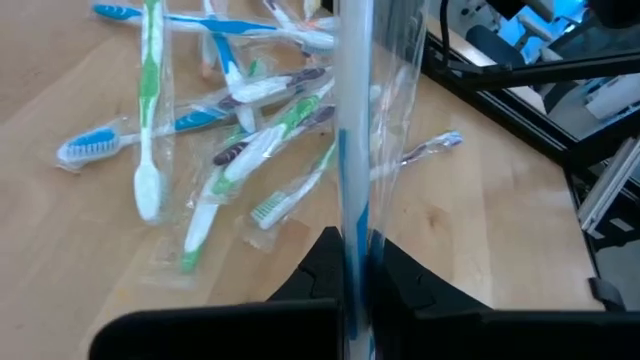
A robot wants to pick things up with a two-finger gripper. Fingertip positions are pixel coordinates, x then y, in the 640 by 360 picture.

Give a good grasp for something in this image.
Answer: [[434, 125], [459, 158]]

